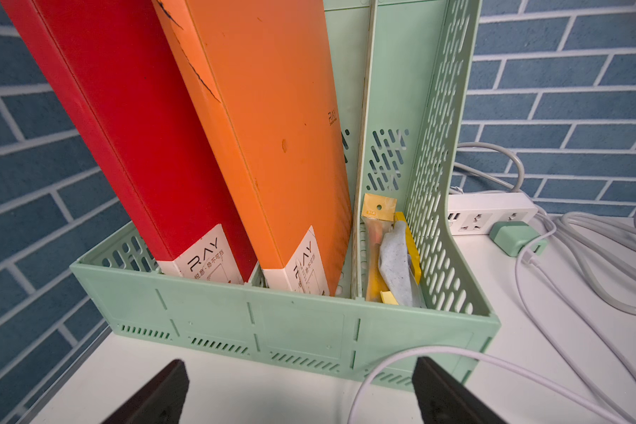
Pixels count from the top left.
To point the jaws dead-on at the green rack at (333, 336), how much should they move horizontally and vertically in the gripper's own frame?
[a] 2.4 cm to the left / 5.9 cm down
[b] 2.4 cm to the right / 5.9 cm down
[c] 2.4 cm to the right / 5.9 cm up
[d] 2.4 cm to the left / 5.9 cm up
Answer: [b] 2.4 cm to the right / 5.9 cm down
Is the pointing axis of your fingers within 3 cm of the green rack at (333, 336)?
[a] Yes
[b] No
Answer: [b] No
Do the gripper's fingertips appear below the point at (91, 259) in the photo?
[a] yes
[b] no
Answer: [a] yes
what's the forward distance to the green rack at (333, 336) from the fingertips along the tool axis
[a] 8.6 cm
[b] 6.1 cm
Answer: [b] 6.1 cm
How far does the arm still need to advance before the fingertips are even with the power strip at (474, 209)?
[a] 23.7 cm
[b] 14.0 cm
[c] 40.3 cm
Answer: [a] 23.7 cm
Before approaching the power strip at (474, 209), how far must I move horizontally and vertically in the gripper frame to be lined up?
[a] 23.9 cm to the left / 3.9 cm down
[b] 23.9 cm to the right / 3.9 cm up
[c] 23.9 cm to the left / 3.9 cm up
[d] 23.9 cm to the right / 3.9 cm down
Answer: [d] 23.9 cm to the right / 3.9 cm down
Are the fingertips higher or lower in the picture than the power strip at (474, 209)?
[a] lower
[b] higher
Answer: [a] lower
